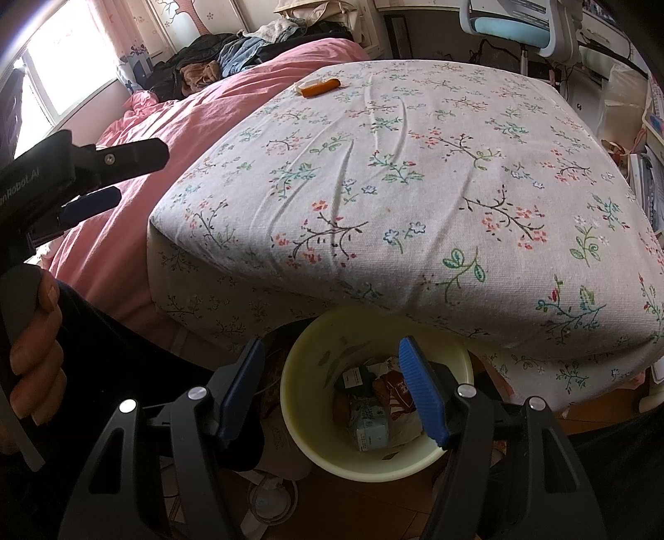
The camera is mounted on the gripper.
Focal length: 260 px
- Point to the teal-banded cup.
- I'd need a view that shows the teal-banded cup, and this one doesn't.
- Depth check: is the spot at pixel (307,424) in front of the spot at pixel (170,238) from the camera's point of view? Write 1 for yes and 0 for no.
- 0
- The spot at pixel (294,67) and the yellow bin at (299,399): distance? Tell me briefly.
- 636 mm
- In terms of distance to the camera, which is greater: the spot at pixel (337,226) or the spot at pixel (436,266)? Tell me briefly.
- The spot at pixel (337,226), by depth.
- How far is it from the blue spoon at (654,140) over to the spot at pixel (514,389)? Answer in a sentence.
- This image doesn't seem to have a blue spoon in it.
